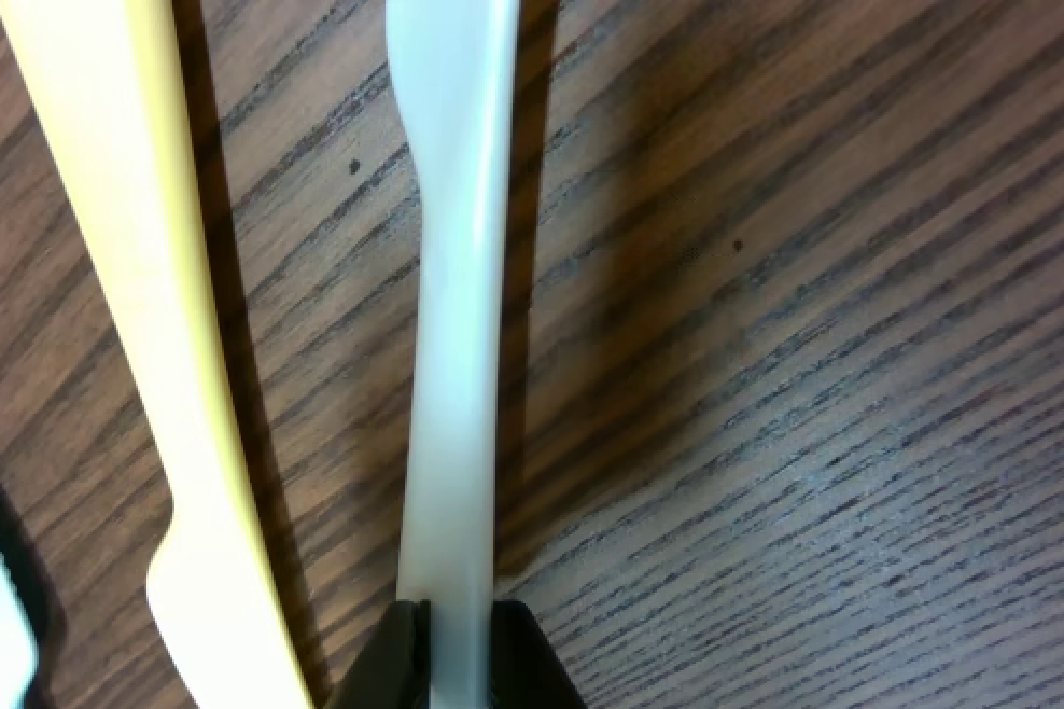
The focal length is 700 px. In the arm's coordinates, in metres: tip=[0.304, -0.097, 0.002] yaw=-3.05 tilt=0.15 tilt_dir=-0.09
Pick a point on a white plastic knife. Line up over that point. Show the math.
White plastic knife: at (457, 324)
Where the gripper would land: (453, 621)
Error right in the picture ≈ -0.001 m
Error up in the picture ≈ 0.042 m
Picture right, in the arm's axes = (cos(yaw), sin(yaw)) = (cos(-3.05), sin(-3.05)) = (-0.996, -0.091)
Picture up, in the arm's axes = (-sin(yaw), cos(yaw)) = (0.091, -0.996)
Move = error right × picture right + error up × picture up = -0.001 × (-0.996, -0.091) + 0.042 × (0.091, -0.996) = (0.005, -0.042) m
New position = tip + move = (0.304, -0.097) + (0.005, -0.042) = (0.309, -0.139) m
Length of the move = √(0.005² + (-0.042)²) = 0.042 m
Lined up before moving (within 0.02 m)? 0.042 ≥ 0.02, so no
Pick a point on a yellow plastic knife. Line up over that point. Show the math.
Yellow plastic knife: at (136, 281)
Where the gripper would land: (453, 621)
Error right in the picture ≈ -0.042 m
Error up in the picture ≈ 0.047 m
Picture right, in the arm's axes = (cos(yaw), sin(yaw)) = (cos(-3.05), sin(-3.05)) = (-0.996, -0.091)
Picture up, in the arm's axes = (-sin(yaw), cos(yaw)) = (0.091, -0.996)
Move = error right × picture right + error up × picture up = -0.042 × (-0.996, -0.091) + 0.047 × (0.091, -0.996) = (0.046, -0.043) m
New position = tip + move = (0.304, -0.097) + (0.046, -0.043) = (0.350, -0.140) m
Length of the move = √(0.046² + (-0.043)²) = 0.063 m
Lined up before moving (within 0.02 m)? 0.063 ≥ 0.02, so no
